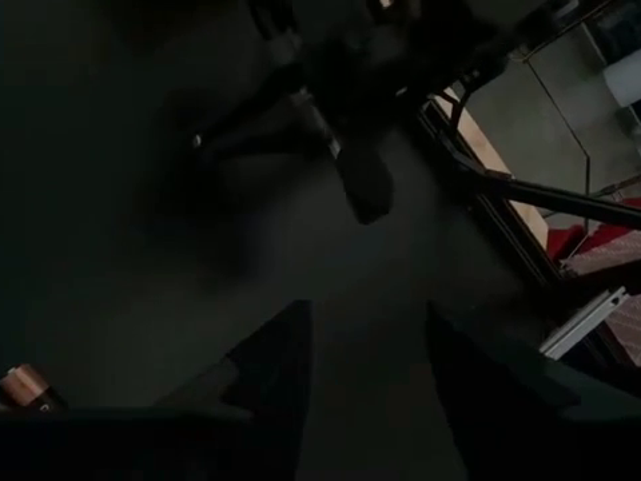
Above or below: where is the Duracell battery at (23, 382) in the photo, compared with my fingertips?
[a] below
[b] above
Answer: [a]
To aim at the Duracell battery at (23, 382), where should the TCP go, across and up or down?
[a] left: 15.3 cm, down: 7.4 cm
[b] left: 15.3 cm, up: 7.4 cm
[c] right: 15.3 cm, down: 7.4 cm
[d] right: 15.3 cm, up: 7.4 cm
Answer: [a]
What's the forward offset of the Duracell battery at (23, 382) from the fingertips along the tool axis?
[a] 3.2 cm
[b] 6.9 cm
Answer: [b]
